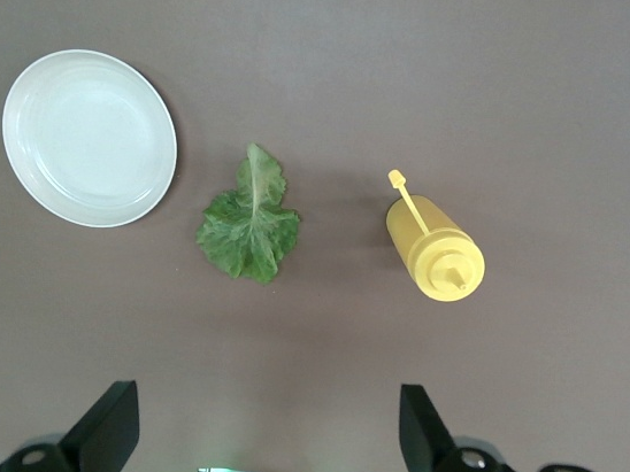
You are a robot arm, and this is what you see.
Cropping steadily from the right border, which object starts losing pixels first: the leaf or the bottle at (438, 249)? The bottle
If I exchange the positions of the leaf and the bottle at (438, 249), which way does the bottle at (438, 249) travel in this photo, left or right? Left
